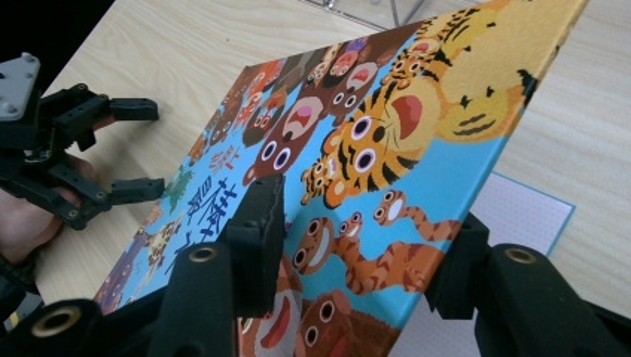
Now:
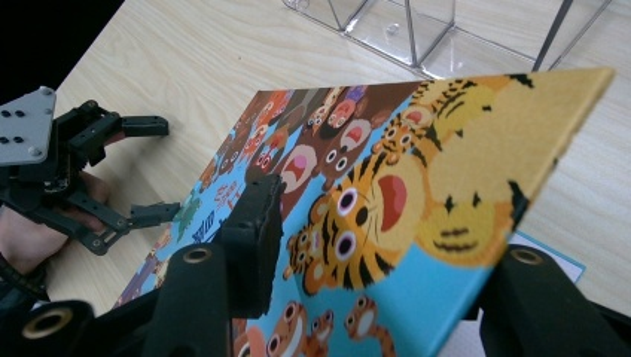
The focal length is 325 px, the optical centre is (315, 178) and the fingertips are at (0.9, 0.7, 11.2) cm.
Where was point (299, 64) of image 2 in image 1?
[286, 40]
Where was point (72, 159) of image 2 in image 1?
[56, 134]
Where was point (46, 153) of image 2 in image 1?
[23, 113]
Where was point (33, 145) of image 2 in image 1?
[8, 102]
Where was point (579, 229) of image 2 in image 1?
[567, 170]
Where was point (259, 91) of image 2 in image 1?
[247, 67]
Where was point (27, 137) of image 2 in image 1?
[4, 96]
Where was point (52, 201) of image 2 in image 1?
[35, 176]
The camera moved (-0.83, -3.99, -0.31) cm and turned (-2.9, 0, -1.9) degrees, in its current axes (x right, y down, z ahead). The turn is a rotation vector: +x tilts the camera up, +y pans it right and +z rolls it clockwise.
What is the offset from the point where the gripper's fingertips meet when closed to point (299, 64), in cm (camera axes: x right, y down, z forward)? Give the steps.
In image 1: (286, 40)
Lens distortion: small
With the camera's turn undone = (286, 40) rotated by (2.9, 0, 1.9) degrees = (290, 19)
Parallax in y = 19 - 64 = -45 px
Pixels from centre = 19 - 178 = -159 px
Depth = (focal length × move down - pixels from centre × move ahead) / parallax = (325 × (-3.99) - (-159) × (-0.31)) / (-45) = (-1296.75 - 49.29) / (-45) = -1346.04 / (-45) = 29.9 cm
Right of the camera = (x - centre x) × depth / focal length = (299 - 315) × 29.9 / 325 = -1.5 cm
Down from the camera = (y - centre y) × depth / focal length = (64 - 178) × 29.9 / 325 = -10.5 cm
From the fingertips = (right, down, depth) - fingertips = (-1.5, -10.5, 29.9) - (0.9, 0.7, 11.2) = (-2.4, -11.2, 18.7) cm
Between the fingers? no
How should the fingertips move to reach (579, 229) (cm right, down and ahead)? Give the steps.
In image 1: (567, 170)
Lens distortion: small
With the camera's turn undone = (567, 170) rotated by (2.9, 0, 1.9) degrees = (568, 162)
Parallax in y = 162 - 229 = -67 px
Pixels from centre = 162 - 178 = -16 px
Depth = (focal length × move down - pixels from centre × move ahead) / parallax = (325 × (-3.99) - (-16) × (-0.31)) / (-67) = (-1296.75 - 4.96) / (-67) = -1301.71 / (-67) = 19.4 cm
Right of the camera ≈ 16.0 cm
Down from the camera ≈ 3.1 cm
From the fingertips = (right, down, depth) - fingertips = (16.0, 3.1, 19.4) - (0.9, 0.7, 11.2) = (15.1, 2.4, 8.2) cm
Between the fingers? no
